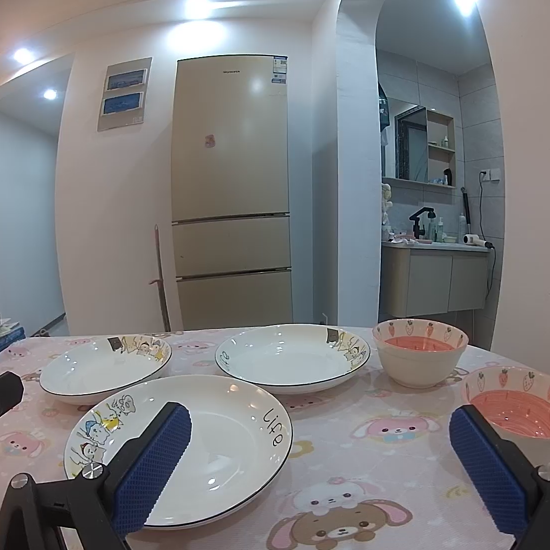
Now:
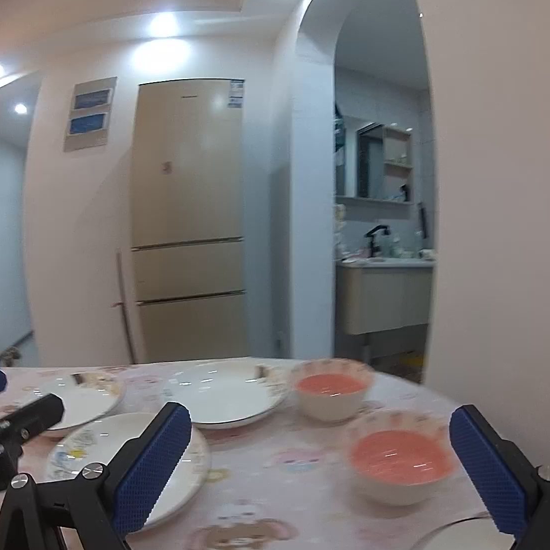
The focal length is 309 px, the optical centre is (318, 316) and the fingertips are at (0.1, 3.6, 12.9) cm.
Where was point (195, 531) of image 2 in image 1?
[279, 522]
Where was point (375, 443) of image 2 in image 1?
[484, 404]
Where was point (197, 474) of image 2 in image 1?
[278, 446]
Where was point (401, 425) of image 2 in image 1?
[508, 384]
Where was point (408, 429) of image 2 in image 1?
[516, 388]
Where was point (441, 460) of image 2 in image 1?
out of view
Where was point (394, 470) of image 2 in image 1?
[511, 432]
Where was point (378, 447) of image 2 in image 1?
[487, 409]
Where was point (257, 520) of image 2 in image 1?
[358, 502]
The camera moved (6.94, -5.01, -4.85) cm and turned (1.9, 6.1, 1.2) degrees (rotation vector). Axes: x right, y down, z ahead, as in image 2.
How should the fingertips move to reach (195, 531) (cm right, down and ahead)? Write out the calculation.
Same point in image 1: (279, 522)
Lens distortion: too large to triangulate
Depth by eye ~ 21.4 cm
Right of the camera ~ -11.2 cm
Down from the camera ~ 19.6 cm
From the fingertips = (right, down, depth) - fingertips = (-11.2, 19.6, 21.4) - (0.1, 3.6, 12.9) = (-11.3, 16.0, 8.5) cm
If I closed now, would that point be between the fingertips? no
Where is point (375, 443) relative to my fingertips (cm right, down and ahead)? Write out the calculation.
Same point in image 1: (484, 404)
Lens distortion: too large to triangulate
Depth by eye ~ 31.9 cm
Right of the camera ~ 6.4 cm
Down from the camera ~ 14.1 cm
From the fingertips = (right, down, depth) - fingertips = (6.4, 14.1, 31.9) - (0.1, 3.6, 12.9) = (6.3, 10.5, 19.0) cm
If I closed now, would that point be between the fingertips? no
